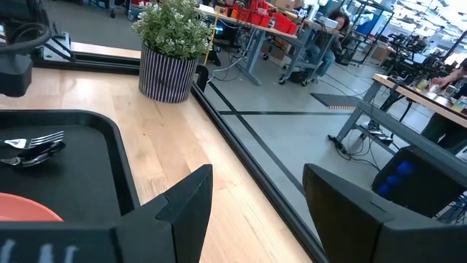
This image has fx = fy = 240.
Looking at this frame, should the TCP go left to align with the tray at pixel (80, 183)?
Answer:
Yes
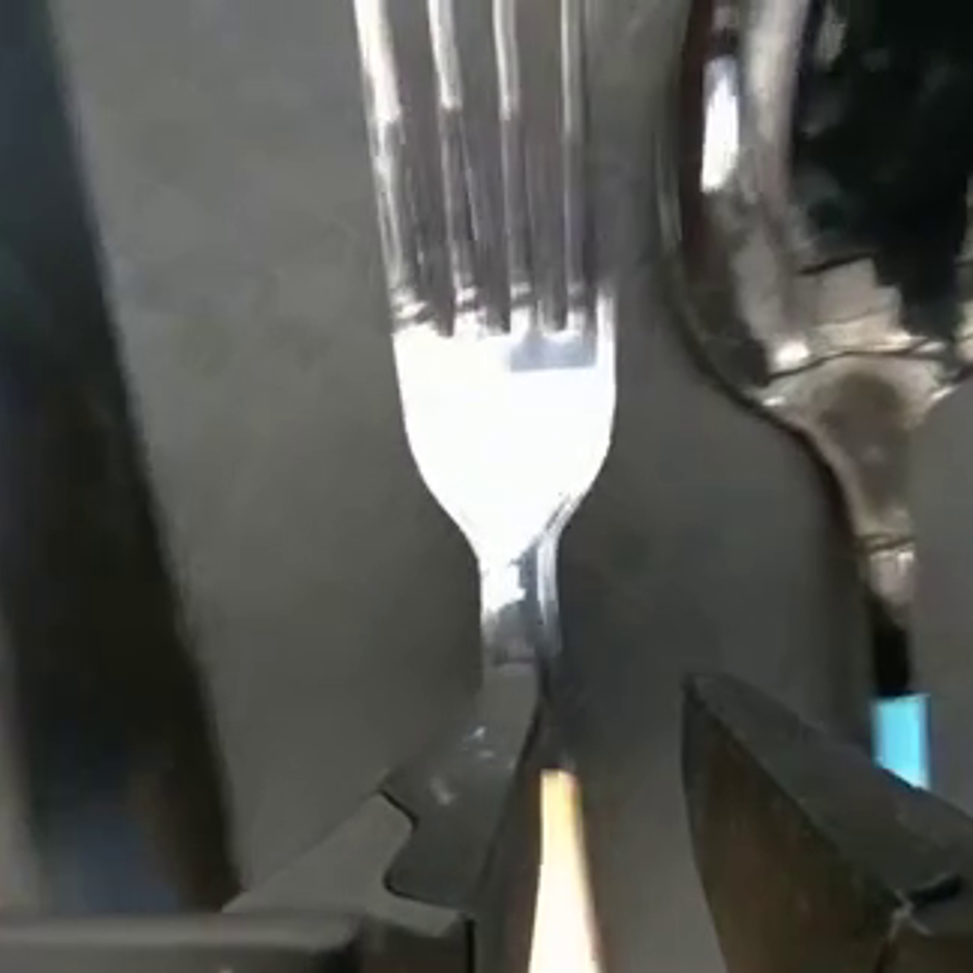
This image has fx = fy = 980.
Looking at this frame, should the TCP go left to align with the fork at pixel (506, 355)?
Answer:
Yes
